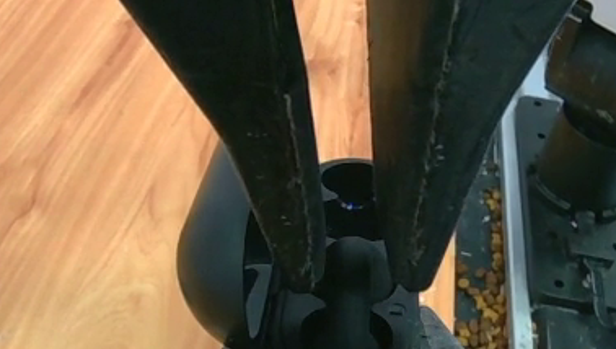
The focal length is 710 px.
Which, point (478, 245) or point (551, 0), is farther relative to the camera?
point (478, 245)

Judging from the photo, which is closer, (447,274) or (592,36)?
(592,36)

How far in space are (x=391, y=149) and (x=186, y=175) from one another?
37.3 centimetres

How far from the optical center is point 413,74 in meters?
0.07

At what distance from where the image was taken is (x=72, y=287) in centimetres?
37.4

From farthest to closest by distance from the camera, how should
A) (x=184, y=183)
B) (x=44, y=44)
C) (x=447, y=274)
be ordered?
(x=44, y=44) > (x=184, y=183) > (x=447, y=274)

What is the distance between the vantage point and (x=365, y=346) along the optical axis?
10.9 centimetres

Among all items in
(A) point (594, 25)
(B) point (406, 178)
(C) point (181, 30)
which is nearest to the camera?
(C) point (181, 30)

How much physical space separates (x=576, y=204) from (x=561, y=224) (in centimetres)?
1.6

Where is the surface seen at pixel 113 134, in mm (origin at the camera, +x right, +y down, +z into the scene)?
(-125, -25, 467)

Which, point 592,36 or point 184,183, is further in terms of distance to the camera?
point 184,183

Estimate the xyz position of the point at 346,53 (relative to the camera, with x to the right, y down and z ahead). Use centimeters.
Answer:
(3.2, -9.6, 57.2)

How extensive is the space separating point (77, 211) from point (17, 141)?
75 mm

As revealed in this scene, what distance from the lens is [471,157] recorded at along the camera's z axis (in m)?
0.08

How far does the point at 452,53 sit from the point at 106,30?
52.2 centimetres

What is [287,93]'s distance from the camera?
0.07 meters

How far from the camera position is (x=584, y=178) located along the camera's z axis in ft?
1.41

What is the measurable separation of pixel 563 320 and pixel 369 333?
0.32m

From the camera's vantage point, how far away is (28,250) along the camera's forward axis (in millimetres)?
389

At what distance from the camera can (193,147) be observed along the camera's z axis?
467 mm

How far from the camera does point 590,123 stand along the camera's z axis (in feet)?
1.36

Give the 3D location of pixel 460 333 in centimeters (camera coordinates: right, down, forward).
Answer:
(8.8, 9.2, 39.6)

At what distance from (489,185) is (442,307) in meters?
0.13
